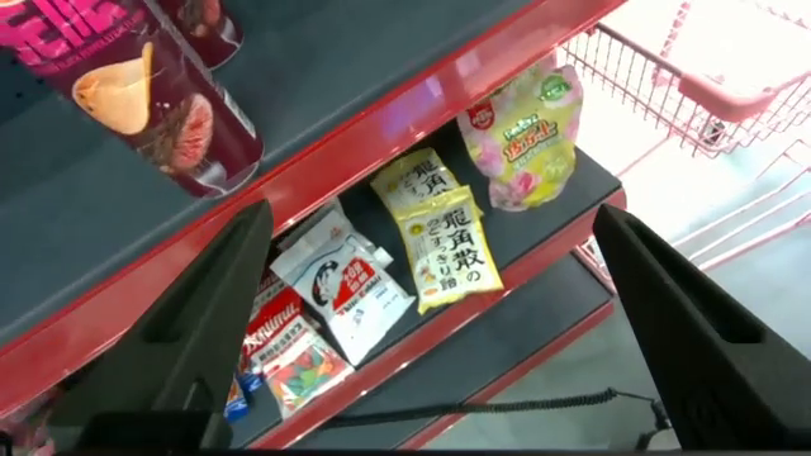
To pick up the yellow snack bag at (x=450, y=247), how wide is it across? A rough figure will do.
approx. 12 cm

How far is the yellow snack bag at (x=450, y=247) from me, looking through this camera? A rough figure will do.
approx. 65 cm

